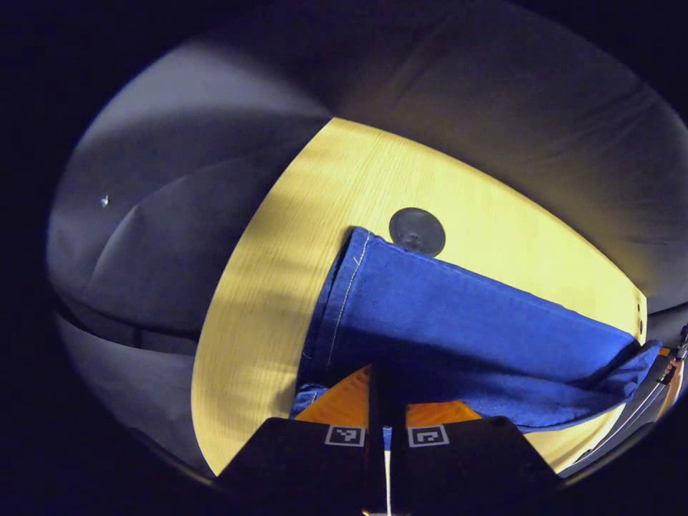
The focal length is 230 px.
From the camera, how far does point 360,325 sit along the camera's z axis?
0.133m

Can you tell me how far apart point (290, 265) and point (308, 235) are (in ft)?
0.085

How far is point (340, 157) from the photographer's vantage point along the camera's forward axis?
178 millimetres

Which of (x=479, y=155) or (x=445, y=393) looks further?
(x=479, y=155)

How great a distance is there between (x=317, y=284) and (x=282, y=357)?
57 mm

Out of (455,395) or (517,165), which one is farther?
(517,165)

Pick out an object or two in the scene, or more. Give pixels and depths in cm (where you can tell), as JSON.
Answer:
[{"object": "jeans", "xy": [461, 322]}, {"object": "pale yellow wood-grain tabletop", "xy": [267, 287], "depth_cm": 14.0}]

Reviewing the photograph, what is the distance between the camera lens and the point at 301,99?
0.179 metres

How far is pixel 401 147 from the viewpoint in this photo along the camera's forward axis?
0.186 metres

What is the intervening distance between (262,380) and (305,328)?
0.050 metres

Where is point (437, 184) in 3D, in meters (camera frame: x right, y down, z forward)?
(0.079, -0.074, 0.179)

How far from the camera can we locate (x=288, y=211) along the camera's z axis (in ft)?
0.520

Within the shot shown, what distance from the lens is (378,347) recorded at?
12.8 cm

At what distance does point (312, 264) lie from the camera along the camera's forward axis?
0.147m

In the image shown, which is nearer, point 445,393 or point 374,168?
point 445,393

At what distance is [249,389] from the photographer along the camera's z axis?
0.116 metres

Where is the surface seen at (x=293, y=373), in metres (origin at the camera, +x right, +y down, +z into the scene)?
(-0.034, 0.079, 0.122)

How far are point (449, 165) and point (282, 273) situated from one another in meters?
0.183
